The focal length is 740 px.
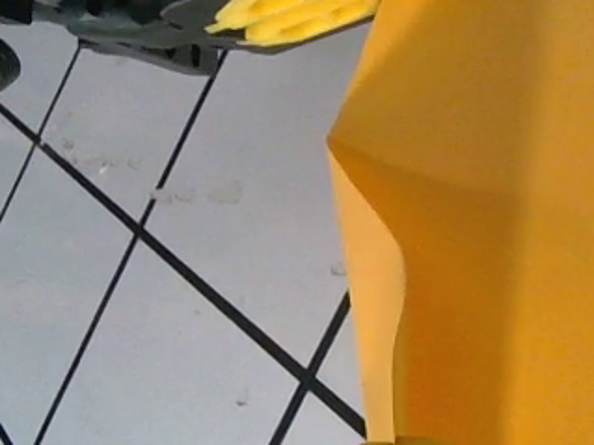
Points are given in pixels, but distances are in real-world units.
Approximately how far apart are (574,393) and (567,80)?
5.7 centimetres

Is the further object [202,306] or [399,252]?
[202,306]

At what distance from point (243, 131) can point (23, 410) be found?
14.2 centimetres

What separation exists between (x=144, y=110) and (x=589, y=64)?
19.4cm

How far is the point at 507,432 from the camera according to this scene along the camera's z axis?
134 millimetres

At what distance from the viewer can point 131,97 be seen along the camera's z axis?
0.969 ft

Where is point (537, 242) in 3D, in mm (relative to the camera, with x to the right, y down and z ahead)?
(44, 4, 132)

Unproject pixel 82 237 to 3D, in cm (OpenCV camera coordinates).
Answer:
(-8.2, 0.6, 29.5)

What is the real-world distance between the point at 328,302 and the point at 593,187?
9.0 centimetres

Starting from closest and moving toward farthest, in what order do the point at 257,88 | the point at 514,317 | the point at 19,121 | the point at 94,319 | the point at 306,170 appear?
the point at 514,317 → the point at 306,170 → the point at 257,88 → the point at 94,319 → the point at 19,121

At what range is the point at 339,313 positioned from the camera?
19.9 cm

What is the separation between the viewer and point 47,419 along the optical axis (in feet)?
0.922

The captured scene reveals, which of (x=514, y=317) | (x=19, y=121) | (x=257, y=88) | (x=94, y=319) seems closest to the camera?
(x=514, y=317)

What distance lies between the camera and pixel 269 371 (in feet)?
0.693

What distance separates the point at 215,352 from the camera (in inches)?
8.98

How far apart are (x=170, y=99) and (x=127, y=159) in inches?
1.15

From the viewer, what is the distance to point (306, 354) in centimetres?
20.3

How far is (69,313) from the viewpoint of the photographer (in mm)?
288

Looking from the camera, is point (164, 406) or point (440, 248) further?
point (164, 406)

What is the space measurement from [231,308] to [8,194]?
0.544 feet

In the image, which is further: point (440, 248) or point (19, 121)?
point (19, 121)

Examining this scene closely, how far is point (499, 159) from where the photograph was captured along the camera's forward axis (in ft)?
0.439

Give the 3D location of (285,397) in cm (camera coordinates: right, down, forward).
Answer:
(-0.3, 4.8, 20.5)
